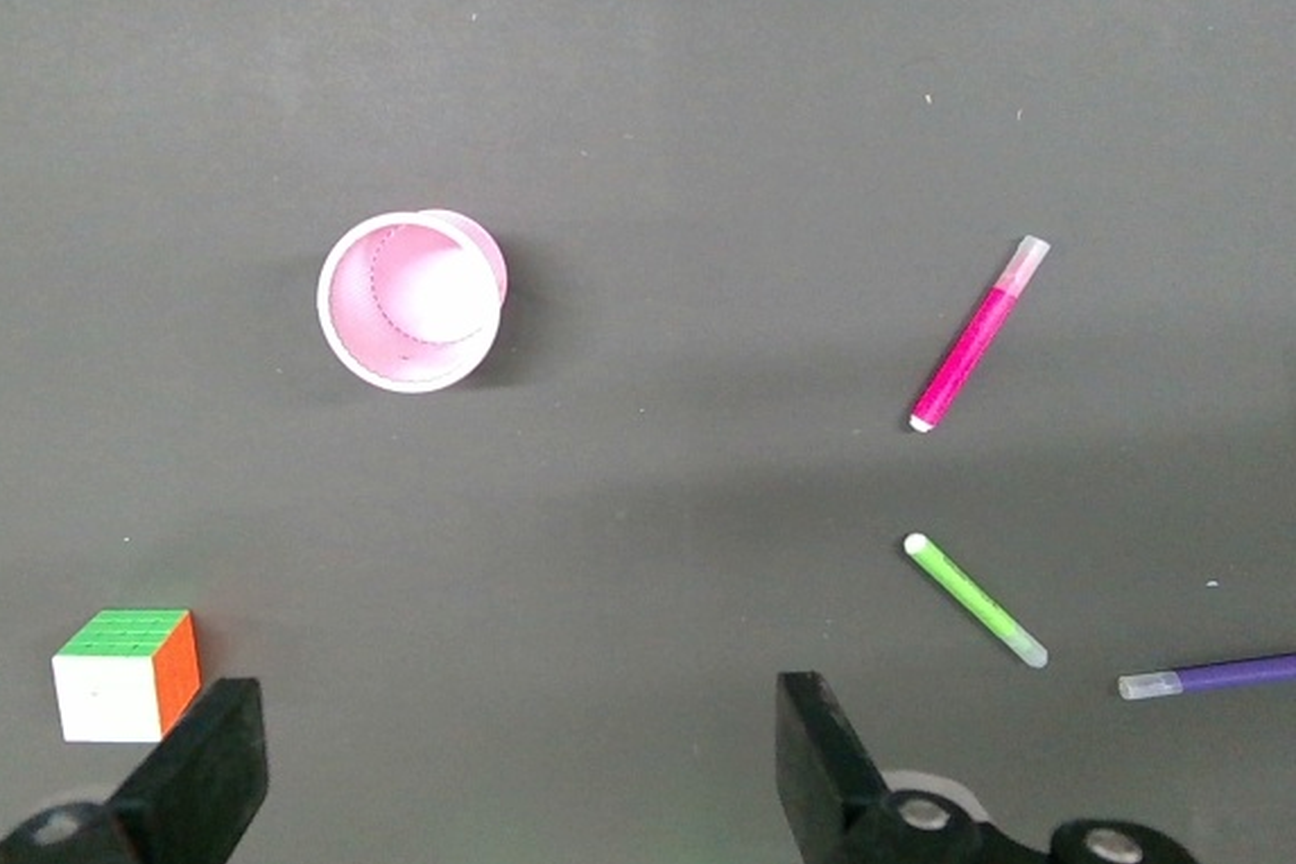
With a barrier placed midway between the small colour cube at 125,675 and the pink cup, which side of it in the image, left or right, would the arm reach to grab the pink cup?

Right

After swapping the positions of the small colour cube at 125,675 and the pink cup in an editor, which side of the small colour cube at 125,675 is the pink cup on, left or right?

Left

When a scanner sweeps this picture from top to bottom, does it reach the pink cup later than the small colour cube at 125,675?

No

